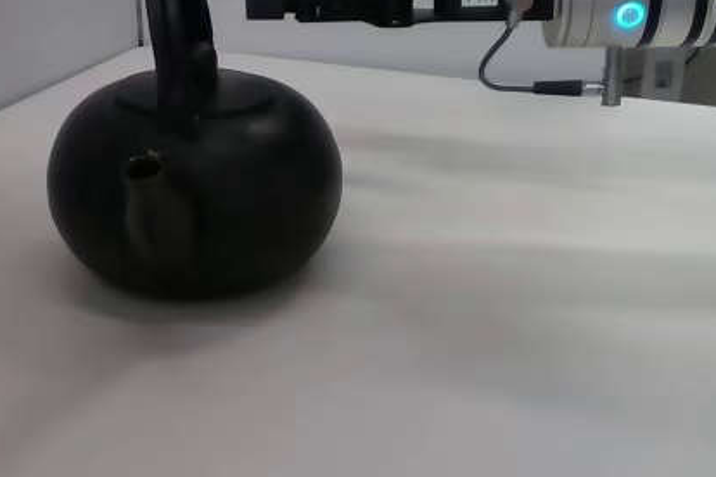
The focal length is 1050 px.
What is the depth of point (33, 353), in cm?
43.0
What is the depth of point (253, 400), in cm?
40.3
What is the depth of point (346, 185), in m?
0.611
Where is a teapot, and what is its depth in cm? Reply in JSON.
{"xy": [192, 184], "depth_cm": 43.0}
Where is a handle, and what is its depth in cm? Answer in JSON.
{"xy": [182, 28], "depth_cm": 43.6}
